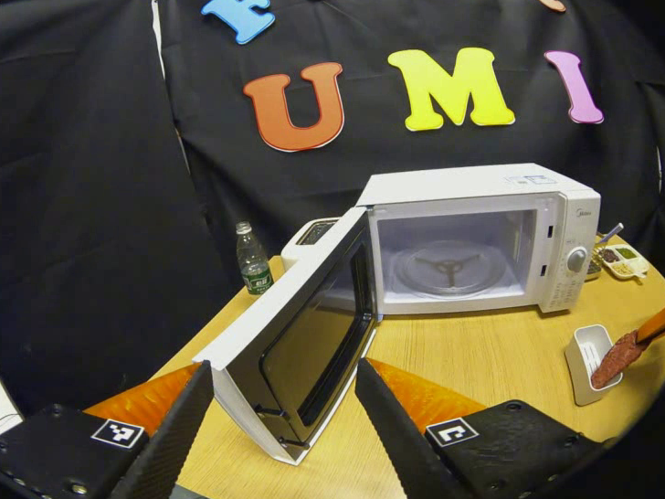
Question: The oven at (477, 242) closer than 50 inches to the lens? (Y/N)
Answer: Y

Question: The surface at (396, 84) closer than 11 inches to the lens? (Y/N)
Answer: N

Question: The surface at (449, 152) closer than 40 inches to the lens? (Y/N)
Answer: Y

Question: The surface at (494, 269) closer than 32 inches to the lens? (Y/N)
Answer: Y

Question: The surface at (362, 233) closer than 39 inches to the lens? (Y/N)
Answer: Y

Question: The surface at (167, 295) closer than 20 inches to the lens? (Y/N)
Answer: N

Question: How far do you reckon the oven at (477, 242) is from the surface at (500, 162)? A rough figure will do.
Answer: 13 inches

